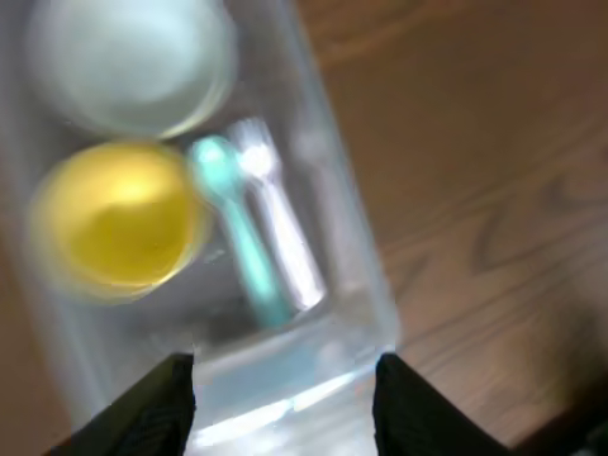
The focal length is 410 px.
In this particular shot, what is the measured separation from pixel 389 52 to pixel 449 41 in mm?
60

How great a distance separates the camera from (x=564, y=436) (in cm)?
39.3

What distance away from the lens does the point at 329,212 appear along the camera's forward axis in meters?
0.352

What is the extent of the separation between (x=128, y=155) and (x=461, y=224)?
291mm

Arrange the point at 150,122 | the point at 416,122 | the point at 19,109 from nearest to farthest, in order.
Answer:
the point at 150,122 → the point at 19,109 → the point at 416,122

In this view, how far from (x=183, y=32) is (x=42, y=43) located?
0.088 meters

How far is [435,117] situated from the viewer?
377mm

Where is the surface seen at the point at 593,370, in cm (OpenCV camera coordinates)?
(27.2, 13.5, 40.3)

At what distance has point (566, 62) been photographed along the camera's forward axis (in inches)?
16.15

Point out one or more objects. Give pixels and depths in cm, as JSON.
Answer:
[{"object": "container", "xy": [356, 298], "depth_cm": 35.5}]

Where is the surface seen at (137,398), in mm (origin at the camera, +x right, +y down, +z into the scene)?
(-29, 30, 70)

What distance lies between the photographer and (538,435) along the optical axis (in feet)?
1.272

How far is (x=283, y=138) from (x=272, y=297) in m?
0.132

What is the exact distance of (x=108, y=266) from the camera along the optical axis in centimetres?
19.8

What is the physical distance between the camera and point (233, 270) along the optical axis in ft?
1.091

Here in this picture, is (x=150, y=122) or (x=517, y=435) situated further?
(x=517, y=435)

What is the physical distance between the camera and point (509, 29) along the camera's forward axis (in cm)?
39.8

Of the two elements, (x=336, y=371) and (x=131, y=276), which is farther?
(x=336, y=371)
